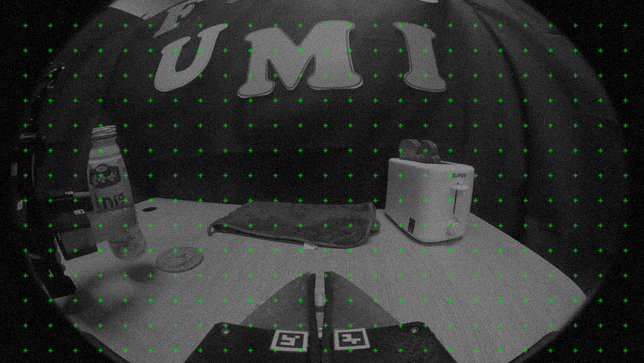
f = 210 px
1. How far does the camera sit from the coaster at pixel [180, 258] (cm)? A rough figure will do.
approximately 27cm
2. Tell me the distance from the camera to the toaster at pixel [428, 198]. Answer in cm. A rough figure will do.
approximately 33cm
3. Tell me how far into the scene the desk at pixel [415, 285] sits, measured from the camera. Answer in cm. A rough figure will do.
approximately 23cm
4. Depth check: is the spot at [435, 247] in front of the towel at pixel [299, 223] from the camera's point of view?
yes
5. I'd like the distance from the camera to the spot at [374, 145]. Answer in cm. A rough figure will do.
approximately 55cm
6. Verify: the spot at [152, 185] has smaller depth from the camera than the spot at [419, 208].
no
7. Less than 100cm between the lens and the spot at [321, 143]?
yes
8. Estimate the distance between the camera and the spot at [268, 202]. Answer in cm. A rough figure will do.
approximately 56cm
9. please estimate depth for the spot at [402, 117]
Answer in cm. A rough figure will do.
approximately 53cm
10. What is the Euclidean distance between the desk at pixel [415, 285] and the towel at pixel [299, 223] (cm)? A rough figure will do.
approximately 26cm
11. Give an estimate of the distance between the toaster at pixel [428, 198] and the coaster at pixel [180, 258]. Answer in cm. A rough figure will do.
approximately 46cm
